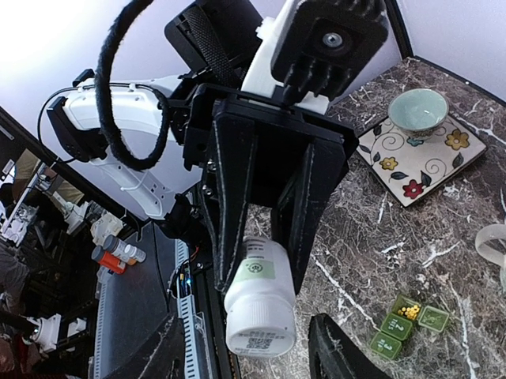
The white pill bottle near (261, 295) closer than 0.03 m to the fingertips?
yes

